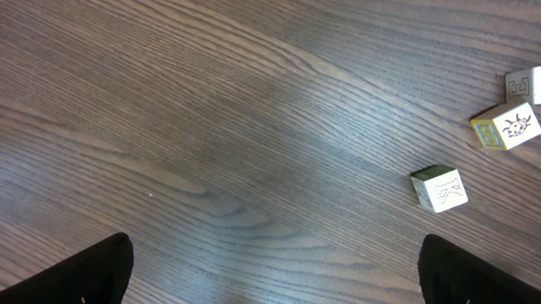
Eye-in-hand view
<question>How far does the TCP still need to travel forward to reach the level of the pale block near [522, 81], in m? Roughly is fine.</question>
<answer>0.16 m</answer>
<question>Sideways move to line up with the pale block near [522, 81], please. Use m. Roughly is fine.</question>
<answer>right by 0.21 m</answer>
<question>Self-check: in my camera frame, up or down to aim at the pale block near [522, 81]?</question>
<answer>up</answer>
